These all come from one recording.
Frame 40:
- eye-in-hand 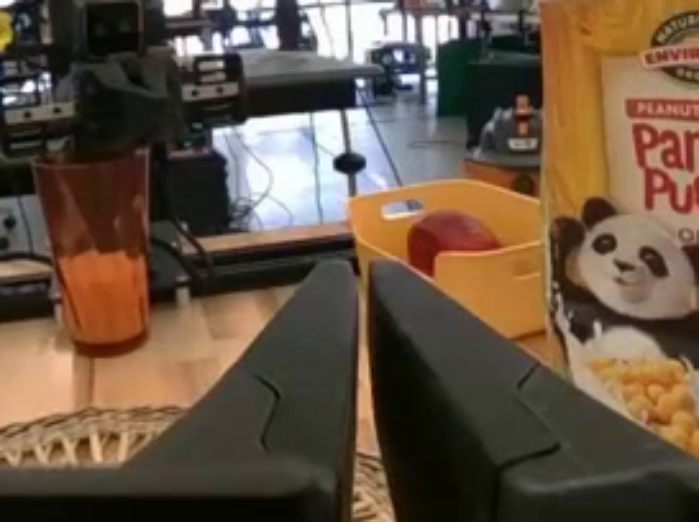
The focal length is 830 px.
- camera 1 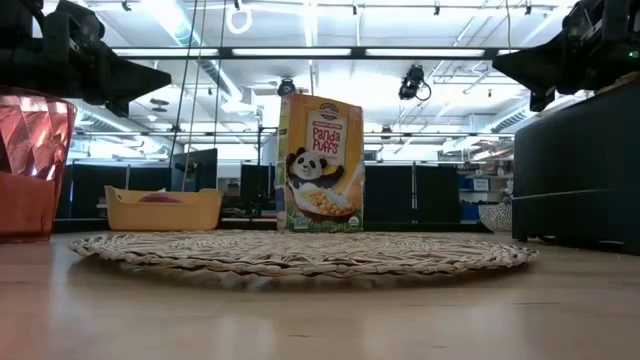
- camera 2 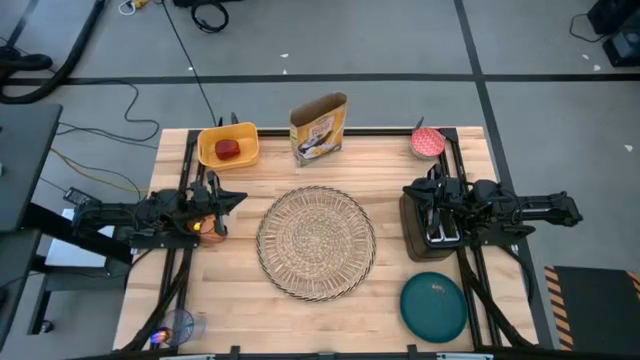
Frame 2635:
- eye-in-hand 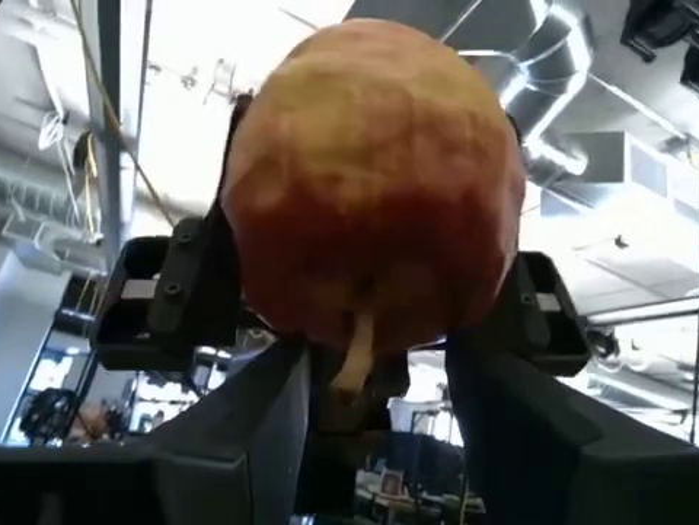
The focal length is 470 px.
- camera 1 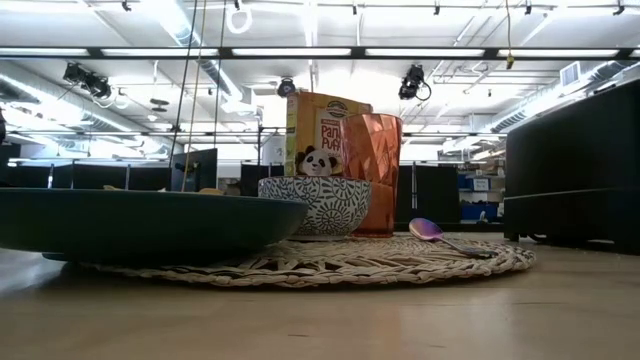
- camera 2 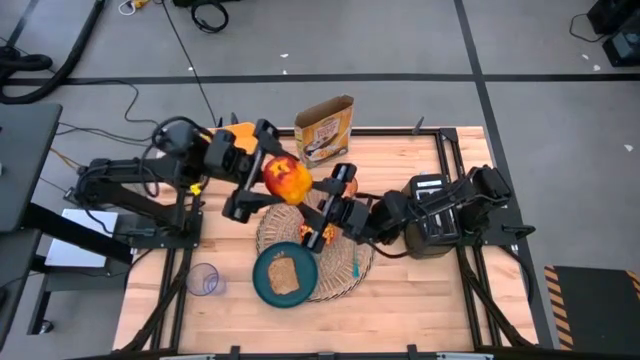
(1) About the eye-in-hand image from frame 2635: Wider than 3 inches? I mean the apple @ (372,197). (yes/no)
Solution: no
